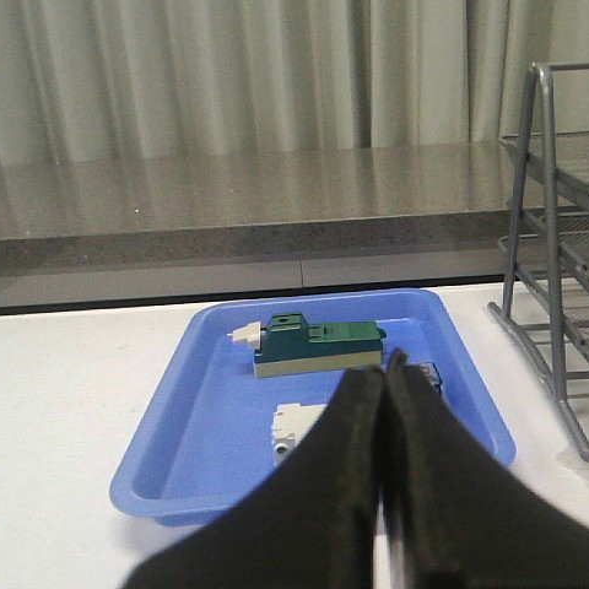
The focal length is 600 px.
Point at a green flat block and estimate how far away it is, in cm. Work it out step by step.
Position in the image: (315, 345)
Edge pixels: (259, 346), (385, 334)
Size in pixels = √((385 − 259)² + (346 − 334)²) = 127 px
True size ≈ 11.9 cm
Distance from the camera = focal length × true size / size in pixels = 600 × 11.9 / 127 = 56.2 cm
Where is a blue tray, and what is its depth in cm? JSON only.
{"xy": [221, 416], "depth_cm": 49.5}
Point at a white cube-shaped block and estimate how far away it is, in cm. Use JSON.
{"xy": [296, 423], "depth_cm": 41.7}
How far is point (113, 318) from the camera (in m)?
0.711
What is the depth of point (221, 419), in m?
0.493
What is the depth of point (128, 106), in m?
1.156
